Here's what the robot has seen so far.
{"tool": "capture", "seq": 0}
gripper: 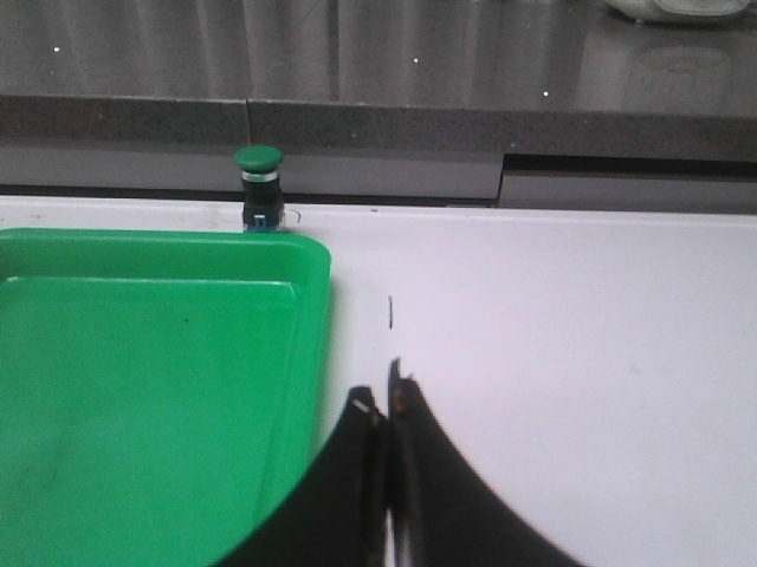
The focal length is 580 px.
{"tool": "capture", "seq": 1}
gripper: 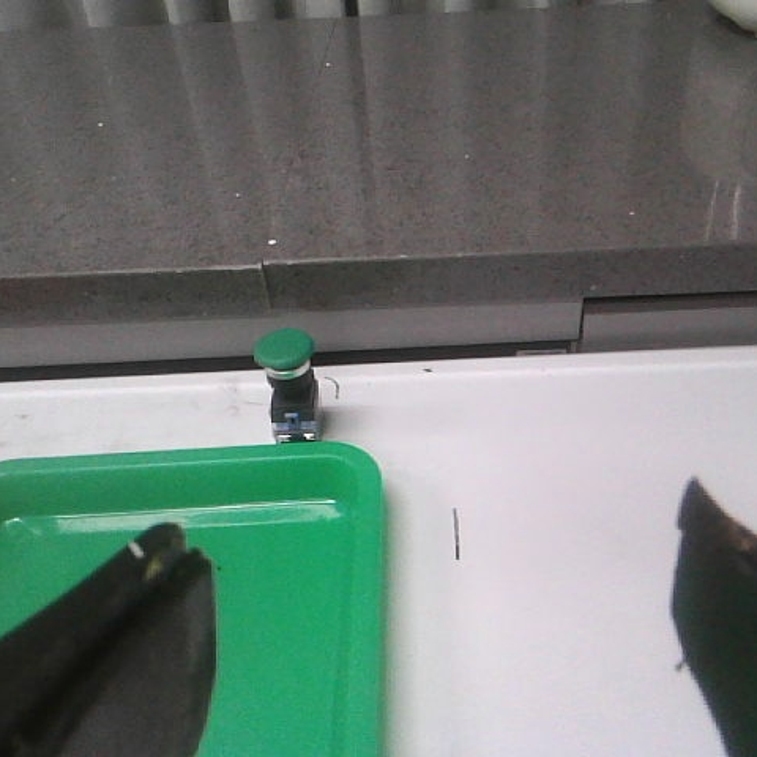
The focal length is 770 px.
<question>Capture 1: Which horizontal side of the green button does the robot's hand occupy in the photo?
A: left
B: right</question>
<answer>B: right</answer>
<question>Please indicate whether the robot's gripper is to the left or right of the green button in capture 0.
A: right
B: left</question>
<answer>A: right</answer>
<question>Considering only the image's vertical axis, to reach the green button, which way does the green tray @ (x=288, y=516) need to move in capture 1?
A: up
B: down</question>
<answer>A: up</answer>
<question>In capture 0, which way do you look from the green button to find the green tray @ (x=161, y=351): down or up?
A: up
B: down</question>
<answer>B: down</answer>
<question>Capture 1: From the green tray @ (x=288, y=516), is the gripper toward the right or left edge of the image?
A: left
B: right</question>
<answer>B: right</answer>
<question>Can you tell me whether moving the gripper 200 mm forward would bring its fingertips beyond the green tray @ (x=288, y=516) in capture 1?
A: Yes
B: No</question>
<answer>B: No</answer>
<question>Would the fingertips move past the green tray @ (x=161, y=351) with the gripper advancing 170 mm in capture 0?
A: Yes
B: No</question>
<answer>B: No</answer>
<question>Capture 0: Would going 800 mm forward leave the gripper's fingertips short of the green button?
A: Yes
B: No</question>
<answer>B: No</answer>
